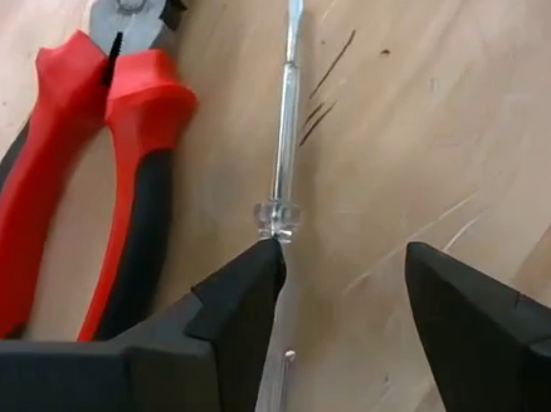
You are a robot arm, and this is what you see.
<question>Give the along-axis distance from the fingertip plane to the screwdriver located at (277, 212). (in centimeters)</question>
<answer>0.9</answer>
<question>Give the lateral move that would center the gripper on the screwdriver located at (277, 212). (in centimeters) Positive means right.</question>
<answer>-1.7</answer>
